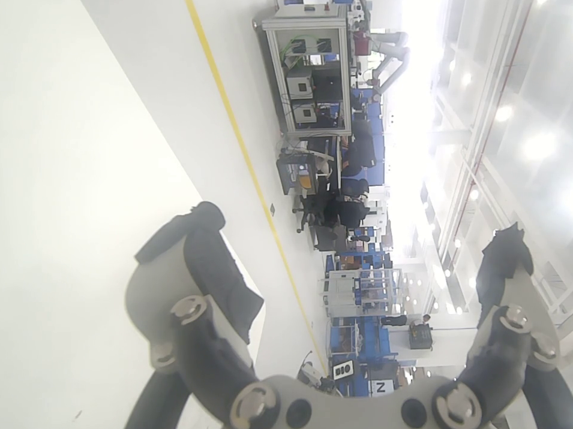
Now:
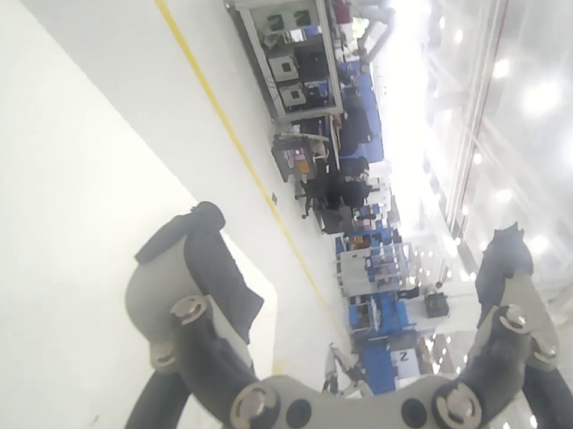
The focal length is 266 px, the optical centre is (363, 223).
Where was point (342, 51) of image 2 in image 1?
[356, 79]
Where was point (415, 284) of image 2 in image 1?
[401, 312]
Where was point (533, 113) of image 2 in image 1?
[530, 159]
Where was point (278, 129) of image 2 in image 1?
[285, 143]
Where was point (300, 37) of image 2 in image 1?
[318, 61]
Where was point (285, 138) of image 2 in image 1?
[291, 152]
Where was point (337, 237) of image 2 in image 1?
[328, 255]
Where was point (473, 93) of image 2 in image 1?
[476, 133]
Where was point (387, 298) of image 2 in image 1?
[371, 323]
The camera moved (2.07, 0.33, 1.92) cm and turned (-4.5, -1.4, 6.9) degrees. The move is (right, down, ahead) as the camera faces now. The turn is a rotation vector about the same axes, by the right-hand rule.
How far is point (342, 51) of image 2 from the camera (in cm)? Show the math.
Same point in image 1: (356, 79)
Lens distortion: small
Corrected for the turn = (356, 79) rotated by (4.5, 1.4, -6.9) degrees = (343, 53)
Shift in y = 53 − 51 = 2 px, too small to triangulate
Estimated depth ≈ 347.9 cm
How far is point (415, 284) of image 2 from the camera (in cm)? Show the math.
Same point in image 1: (401, 312)
Lens distortion: small
Corrected for the turn = (401, 312) rotated by (4.5, 1.4, -6.9) degrees = (416, 284)
Shift in x = 416 − 415 = 1 px, too small to triangulate
Estimated depth ≈ 679.3 cm
